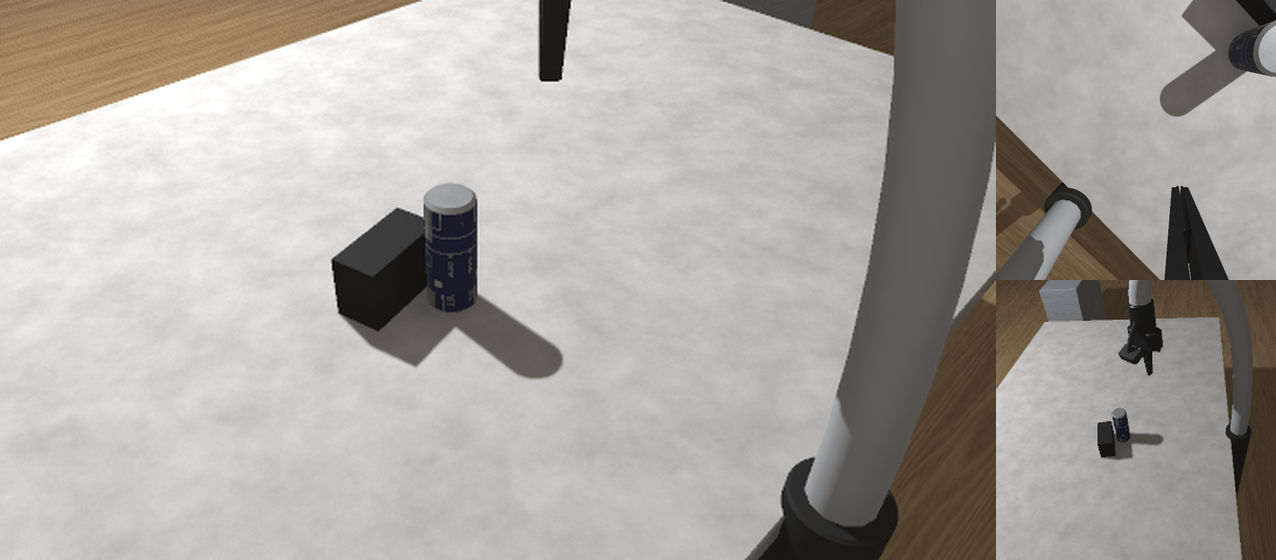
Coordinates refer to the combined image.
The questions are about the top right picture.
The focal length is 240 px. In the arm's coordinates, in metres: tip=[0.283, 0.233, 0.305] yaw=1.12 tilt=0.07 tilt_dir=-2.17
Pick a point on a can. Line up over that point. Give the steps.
Can: at (1270, 48)
Spot straight below the gripper: (1176, 98)
Gap right in the picture ~ 0.090 m
Gap up in the picture ~ 0.071 m
Picture right, in the arm's axes = (cos(yaw), sin(yaw)) = (cos(1.12), sin(1.12)) = (0.436, 0.900)
Picture up, in the arm's axes = (-sin(yaw), cos(yaw)) = (-0.900, 0.436)
Move = gap right * picture right + gap up * picture up = 0.090 * (0.436, 0.900) + 0.071 * (-0.900, 0.436) = (-0.025, 0.112) m
New position = tip + move = (0.283, 0.233) + (-0.025, 0.112) = (0.258, 0.345) m
Length of the move = sqrt((-0.025)**2 + 0.112**2) = 0.115 m
Already lined up (within 0.02 m)? 0.115 >= 0.02, so no
